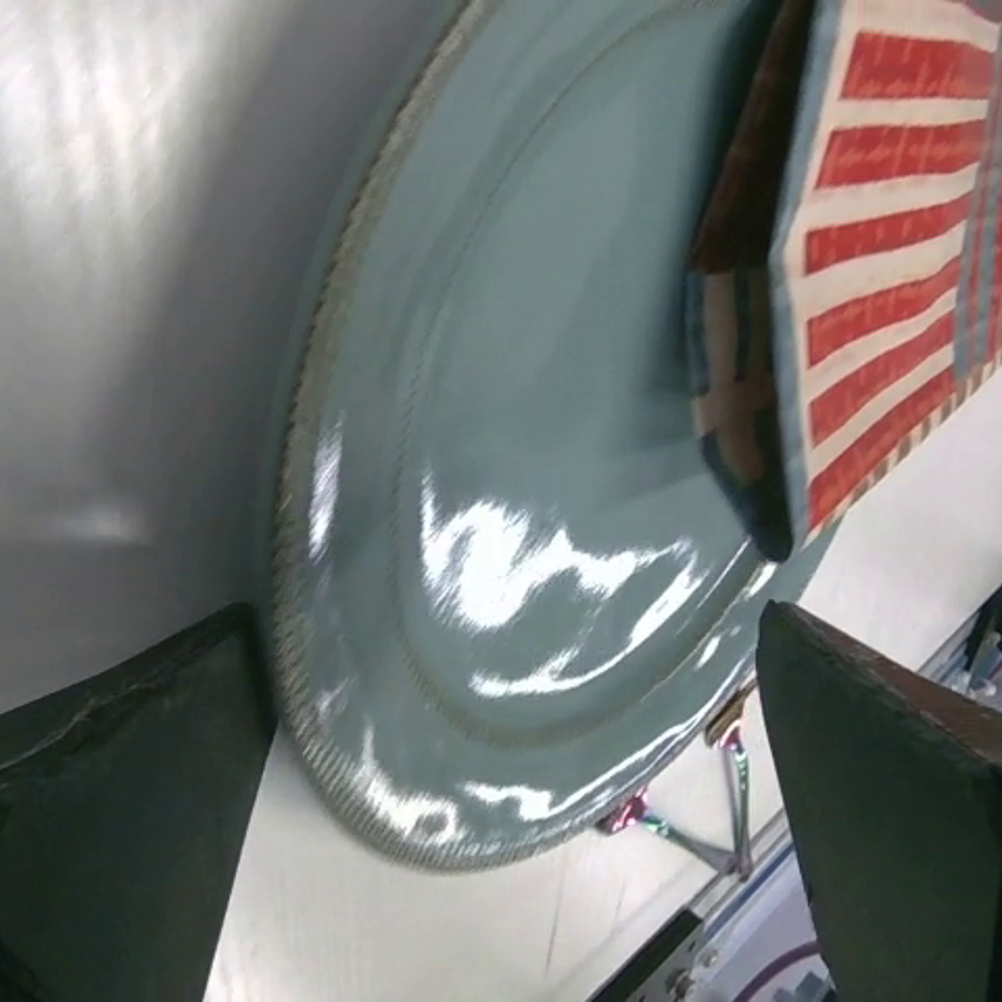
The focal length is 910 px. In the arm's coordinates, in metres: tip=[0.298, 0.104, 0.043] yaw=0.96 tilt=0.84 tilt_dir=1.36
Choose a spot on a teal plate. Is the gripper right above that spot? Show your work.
Teal plate: at (525, 579)
Where the gripper would land: (418, 559)
Gap right in the picture ≈ 0.029 m
Gap up in the picture ≈ -0.021 m
Picture right, in the arm's axes = (cos(yaw), sin(yaw)) = (cos(0.96), sin(0.96)) = (0.574, 0.819)
Picture up, in the arm's axes = (-sin(yaw), cos(yaw)) = (-0.819, 0.574)
Move = gap right × picture right + gap up × picture up = 0.029 × (0.574, 0.819) + (-0.021) × (-0.819, 0.574) = (0.034, 0.012) m
Goal = tip + move = (0.298, 0.104) + (0.034, 0.012) = (0.332, 0.116) m
Distance to move = √(0.034² + 0.012²) = 0.036 m
Lined up (within 0.02 m)? 0.036 ≥ 0.02, so no
